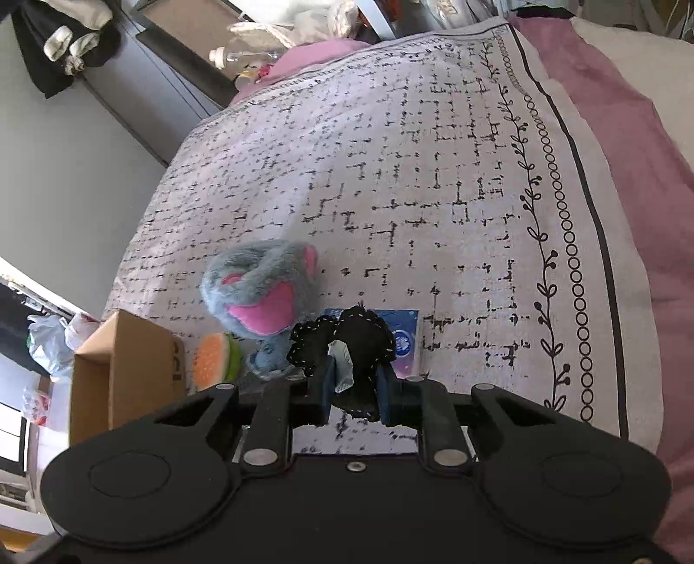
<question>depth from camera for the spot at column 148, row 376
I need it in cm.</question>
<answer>The camera is 26.2 centimeters from the spot at column 148, row 376.</answer>
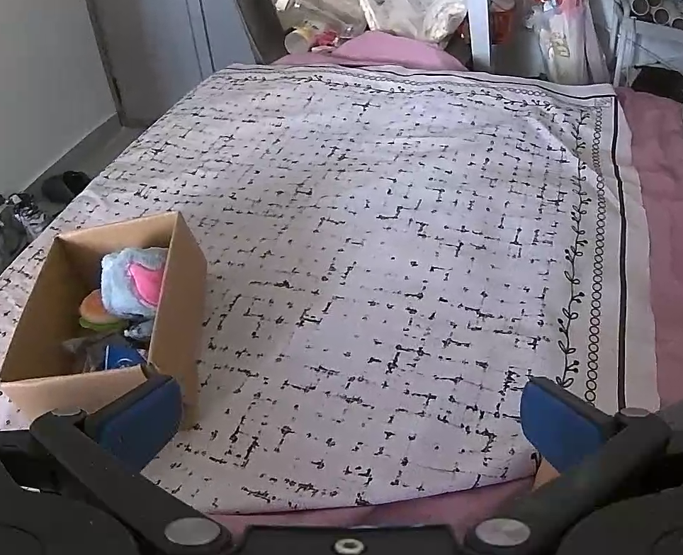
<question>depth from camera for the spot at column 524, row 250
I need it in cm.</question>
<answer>The camera is 52.8 centimeters from the spot at column 524, row 250.</answer>
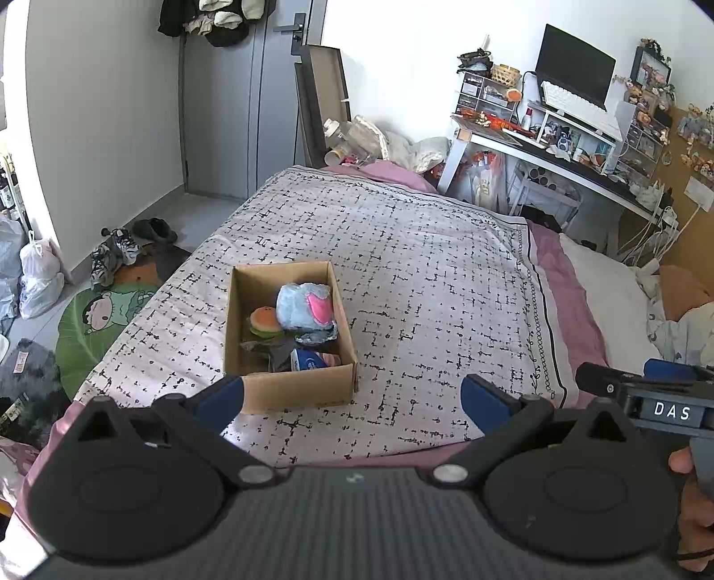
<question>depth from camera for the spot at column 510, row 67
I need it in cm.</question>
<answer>The camera is 93.5 centimeters from the spot at column 510, row 67.</answer>
